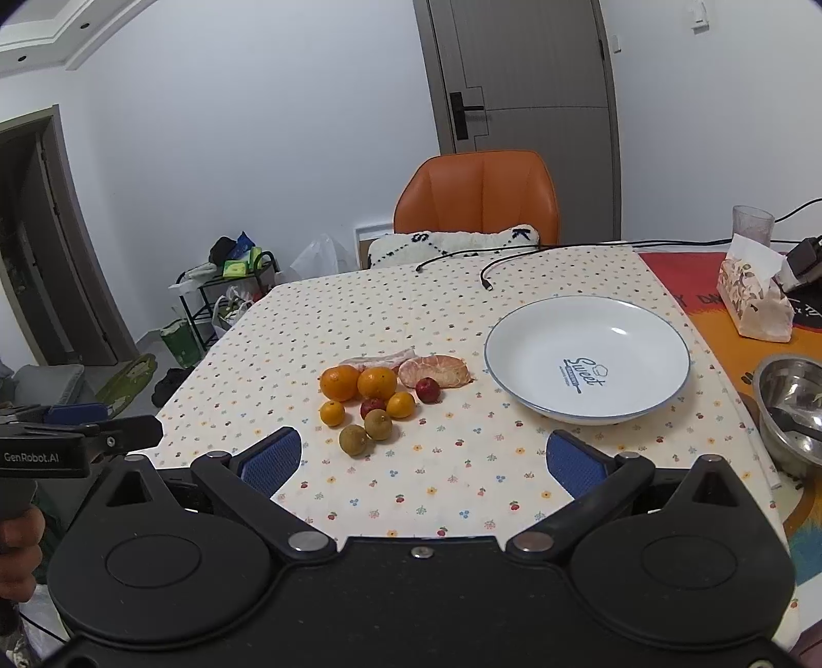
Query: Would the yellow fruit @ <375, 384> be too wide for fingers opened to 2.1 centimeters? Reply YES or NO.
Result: YES.
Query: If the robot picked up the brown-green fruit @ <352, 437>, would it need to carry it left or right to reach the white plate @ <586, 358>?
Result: Right.
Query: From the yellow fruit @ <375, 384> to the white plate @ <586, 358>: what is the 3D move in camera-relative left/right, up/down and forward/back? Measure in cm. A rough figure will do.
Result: Right 22 centimeters, up 2 centimeters, forward 1 centimeter.
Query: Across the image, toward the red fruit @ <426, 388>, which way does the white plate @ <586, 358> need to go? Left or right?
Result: Left.
